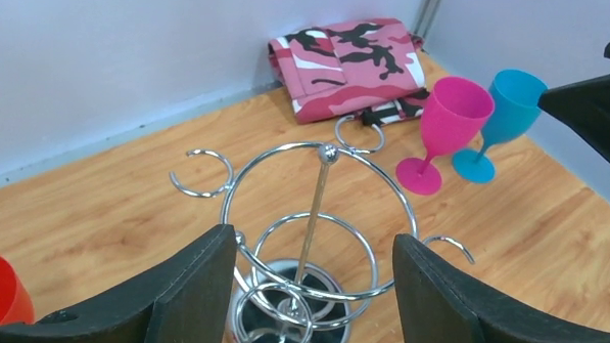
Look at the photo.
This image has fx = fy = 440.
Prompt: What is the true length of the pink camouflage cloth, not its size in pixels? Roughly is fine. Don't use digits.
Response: twenty-four centimetres

